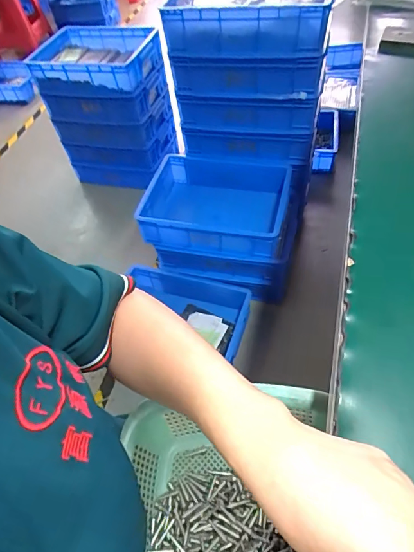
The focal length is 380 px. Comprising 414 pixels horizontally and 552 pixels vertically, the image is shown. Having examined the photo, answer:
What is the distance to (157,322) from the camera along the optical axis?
1.058 feet

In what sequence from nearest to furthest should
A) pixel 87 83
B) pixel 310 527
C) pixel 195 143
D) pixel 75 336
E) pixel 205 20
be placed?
1. pixel 310 527
2. pixel 75 336
3. pixel 205 20
4. pixel 195 143
5. pixel 87 83

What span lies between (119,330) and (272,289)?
35.31 inches

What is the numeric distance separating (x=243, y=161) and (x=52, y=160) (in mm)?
1233

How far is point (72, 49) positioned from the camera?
4.688 feet

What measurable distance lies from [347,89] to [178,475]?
1.817 meters

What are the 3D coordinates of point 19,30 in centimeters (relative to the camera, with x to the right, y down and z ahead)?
(-113.6, -148.7, 233.2)

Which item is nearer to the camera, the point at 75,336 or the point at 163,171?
the point at 75,336

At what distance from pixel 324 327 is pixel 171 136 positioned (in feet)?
3.560

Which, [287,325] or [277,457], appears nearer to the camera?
[277,457]

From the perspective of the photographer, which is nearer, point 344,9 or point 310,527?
point 310,527

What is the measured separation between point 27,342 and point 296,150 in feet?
3.469

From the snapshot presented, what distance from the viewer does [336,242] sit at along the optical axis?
1.322m

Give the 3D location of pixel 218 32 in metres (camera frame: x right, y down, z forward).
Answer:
(0.029, -0.598, 0.945)

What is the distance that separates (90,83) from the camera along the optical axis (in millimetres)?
1322

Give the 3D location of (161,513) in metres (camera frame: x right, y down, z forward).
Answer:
(-0.045, 0.231, 0.374)

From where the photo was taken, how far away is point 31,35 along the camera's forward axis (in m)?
2.291

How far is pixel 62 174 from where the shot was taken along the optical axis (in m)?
2.011

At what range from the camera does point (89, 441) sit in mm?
223

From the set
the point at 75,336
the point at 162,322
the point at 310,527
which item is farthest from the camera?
the point at 162,322

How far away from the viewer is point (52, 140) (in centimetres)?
194.7

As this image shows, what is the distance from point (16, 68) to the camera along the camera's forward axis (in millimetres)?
2228

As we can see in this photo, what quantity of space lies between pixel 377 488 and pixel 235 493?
0.681ft
